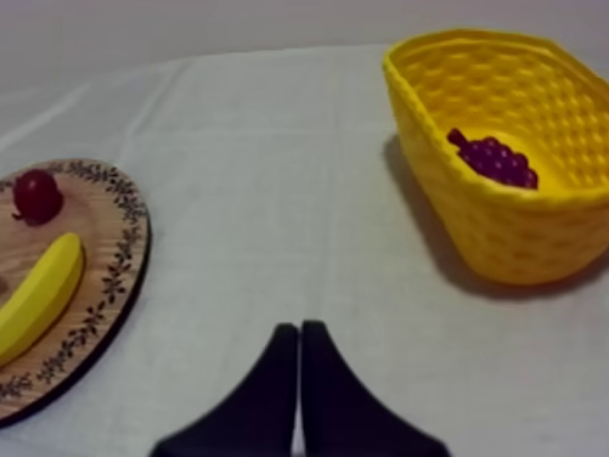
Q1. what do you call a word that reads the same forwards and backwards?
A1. a palindrome

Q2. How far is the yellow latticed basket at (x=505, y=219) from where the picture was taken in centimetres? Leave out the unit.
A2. 24.7

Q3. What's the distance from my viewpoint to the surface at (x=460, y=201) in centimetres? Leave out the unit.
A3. 27.2

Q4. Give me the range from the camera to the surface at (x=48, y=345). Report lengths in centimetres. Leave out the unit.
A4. 30.0

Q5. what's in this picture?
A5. a robot gripper is over a pale tabletop with a yellow basket holding a purple bunch of grapes on the right and a round patterned board with a banana and a small red item on the left.

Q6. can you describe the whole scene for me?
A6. the view looks down on a table covered in something pale, with dark gripper fingers poking in at the bottom. on the left, a round wooden-looking plate with a dark decorative rim holds a yellow banana and a round red item, and it's partly cut off by the edge of the photo. on the right there's a yellow basket with a woven texture and a bunch of purple grapes inside.

